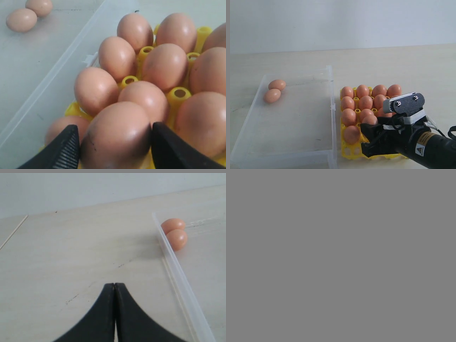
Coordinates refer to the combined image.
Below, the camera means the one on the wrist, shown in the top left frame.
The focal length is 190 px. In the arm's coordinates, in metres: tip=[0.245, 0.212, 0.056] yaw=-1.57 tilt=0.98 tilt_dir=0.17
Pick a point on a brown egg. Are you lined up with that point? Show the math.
Brown egg: at (113, 154)
Spot straight below the gripper: (114, 138)
Offset right in the image ≈ 0.001 m
Offset up in the image ≈ -0.014 m
Image right, in the arm's axes = (cos(yaw), sin(yaw)) = (cos(-1.57), sin(-1.57)) = (0.001, -1.000)
Image up, in the arm's axes = (-sin(yaw), cos(yaw)) = (1.000, 0.001)
Move = offset right × image right + offset up × image up = 0.001 × (0.001, -1.000) + (-0.014) × (1.000, 0.001) = (-0.014, -0.001) m
New position = tip + move = (0.245, 0.212) + (-0.014, -0.001) = (0.231, 0.211) m
Distance to move = √((-0.014)² + (-0.001)²) = 0.014 m
Lined up (within 0.02 m)? 0.014 < 0.02, so yes
